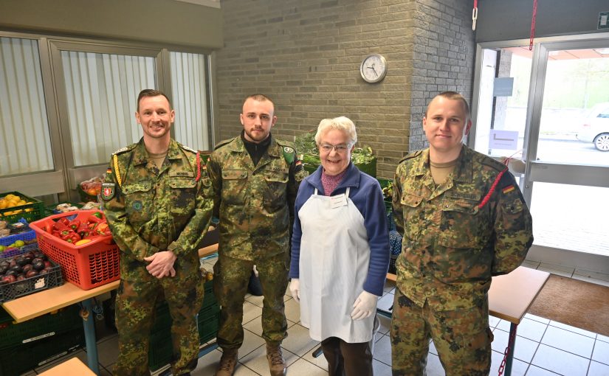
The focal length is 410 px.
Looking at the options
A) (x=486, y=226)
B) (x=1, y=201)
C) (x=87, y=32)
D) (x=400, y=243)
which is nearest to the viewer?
(x=486, y=226)

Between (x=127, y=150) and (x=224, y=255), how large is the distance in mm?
847

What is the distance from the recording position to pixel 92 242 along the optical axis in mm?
2252

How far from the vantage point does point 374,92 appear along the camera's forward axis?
4250mm

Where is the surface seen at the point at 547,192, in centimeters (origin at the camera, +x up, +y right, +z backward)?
(-5, 279, -472)

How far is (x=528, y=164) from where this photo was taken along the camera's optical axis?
467cm

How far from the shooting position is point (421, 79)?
414cm

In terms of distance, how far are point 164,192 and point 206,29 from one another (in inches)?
141

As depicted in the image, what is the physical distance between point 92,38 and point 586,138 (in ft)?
17.3

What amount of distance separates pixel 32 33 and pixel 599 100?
5.61 metres

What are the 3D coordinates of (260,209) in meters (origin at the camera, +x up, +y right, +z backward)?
(-0.13, -0.27, -2.53)

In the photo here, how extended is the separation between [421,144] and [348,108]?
880mm

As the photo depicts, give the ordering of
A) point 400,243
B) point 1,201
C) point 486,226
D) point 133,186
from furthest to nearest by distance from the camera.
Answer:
point 1,201 > point 400,243 > point 133,186 > point 486,226

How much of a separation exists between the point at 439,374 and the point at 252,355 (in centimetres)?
132

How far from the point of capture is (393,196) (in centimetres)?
223

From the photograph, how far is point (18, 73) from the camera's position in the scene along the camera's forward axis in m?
3.88

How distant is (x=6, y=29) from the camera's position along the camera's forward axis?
367cm

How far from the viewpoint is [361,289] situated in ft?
6.89

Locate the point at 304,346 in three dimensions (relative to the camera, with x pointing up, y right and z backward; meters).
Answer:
(-1.20, 0.00, -3.11)

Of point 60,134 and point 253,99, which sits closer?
point 253,99

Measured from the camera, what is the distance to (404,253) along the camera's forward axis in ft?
6.72

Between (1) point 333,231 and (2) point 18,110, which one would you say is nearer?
(1) point 333,231

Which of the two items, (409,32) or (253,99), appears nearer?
(253,99)
